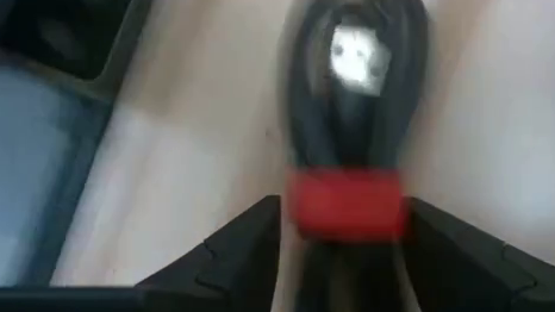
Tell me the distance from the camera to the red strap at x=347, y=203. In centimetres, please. 8.9 cm
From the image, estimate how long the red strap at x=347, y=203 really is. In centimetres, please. 2.7 cm
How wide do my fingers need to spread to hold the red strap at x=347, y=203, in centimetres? 1.7 cm
